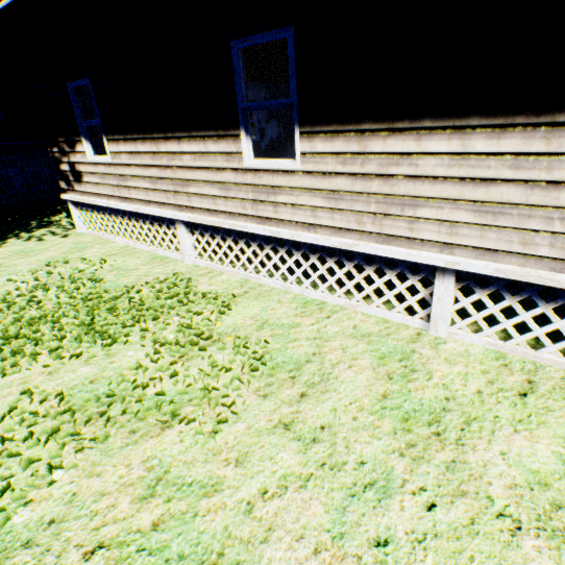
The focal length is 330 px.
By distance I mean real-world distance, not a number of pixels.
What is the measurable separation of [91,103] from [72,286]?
19.8 feet

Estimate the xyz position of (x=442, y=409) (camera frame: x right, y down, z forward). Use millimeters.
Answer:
(1515, 1190, 3100)

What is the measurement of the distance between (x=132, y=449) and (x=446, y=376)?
10.2 ft

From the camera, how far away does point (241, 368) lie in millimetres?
3791

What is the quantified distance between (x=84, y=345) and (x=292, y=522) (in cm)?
356

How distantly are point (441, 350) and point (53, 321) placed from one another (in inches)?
211

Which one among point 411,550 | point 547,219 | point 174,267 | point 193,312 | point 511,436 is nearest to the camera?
point 411,550

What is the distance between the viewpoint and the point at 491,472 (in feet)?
8.27

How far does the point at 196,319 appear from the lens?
496 centimetres

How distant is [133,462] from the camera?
2921 millimetres

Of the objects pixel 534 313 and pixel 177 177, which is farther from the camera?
pixel 177 177

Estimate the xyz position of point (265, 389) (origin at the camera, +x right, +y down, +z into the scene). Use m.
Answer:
(-0.17, 1.11, 3.55)

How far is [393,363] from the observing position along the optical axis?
147 inches

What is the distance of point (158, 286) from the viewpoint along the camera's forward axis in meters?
6.12

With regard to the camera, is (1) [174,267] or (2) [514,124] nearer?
(2) [514,124]

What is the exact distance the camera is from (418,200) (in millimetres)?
3626

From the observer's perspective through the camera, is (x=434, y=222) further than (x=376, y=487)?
Yes

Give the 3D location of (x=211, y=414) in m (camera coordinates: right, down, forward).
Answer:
(-0.68, 1.27, 3.31)

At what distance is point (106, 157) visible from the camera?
24.6 feet

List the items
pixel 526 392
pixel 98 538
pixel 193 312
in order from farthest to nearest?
pixel 193 312, pixel 526 392, pixel 98 538

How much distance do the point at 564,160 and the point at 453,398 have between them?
2.38 m

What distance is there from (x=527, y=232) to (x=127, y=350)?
15.5 feet

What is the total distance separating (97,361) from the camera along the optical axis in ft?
13.9
